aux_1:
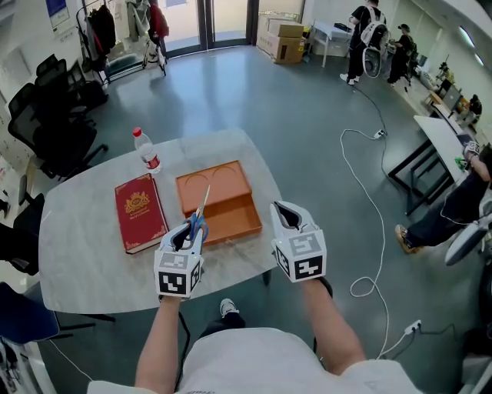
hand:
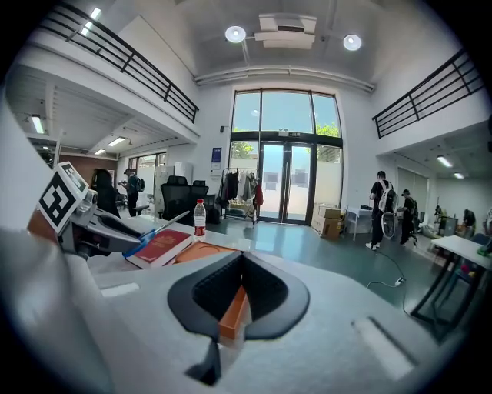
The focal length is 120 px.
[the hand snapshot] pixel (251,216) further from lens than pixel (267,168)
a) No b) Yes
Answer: a)
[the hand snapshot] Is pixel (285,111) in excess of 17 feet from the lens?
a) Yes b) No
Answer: b)
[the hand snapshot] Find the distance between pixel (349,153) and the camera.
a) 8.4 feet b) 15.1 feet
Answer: a)
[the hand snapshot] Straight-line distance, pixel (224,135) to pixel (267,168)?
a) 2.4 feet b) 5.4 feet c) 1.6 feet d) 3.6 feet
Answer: b)
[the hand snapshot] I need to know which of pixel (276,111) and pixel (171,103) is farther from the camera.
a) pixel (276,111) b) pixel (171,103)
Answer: a)
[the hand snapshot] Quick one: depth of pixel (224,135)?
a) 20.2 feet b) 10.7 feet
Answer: b)
